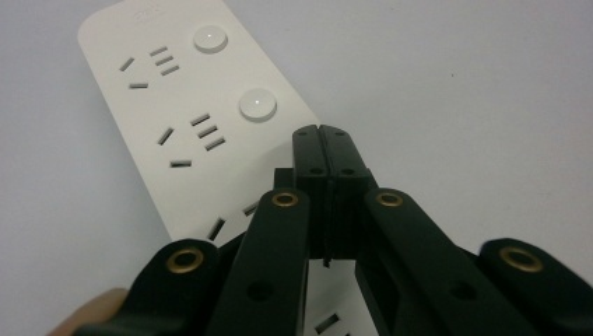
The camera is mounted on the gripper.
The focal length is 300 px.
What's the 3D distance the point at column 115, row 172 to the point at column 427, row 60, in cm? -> 17.4 cm
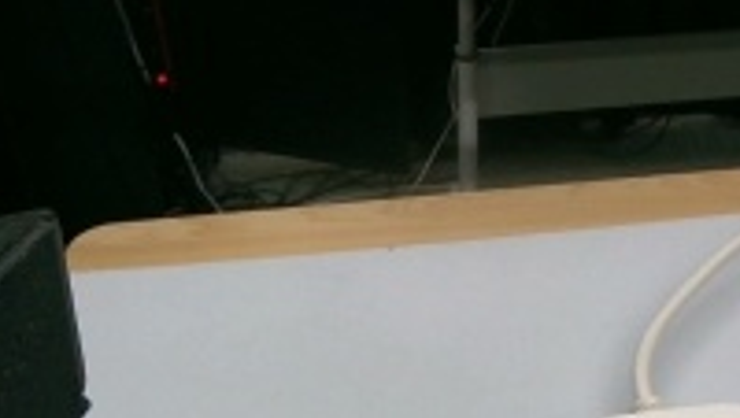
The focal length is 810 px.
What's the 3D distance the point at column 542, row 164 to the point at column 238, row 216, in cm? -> 171.1 cm
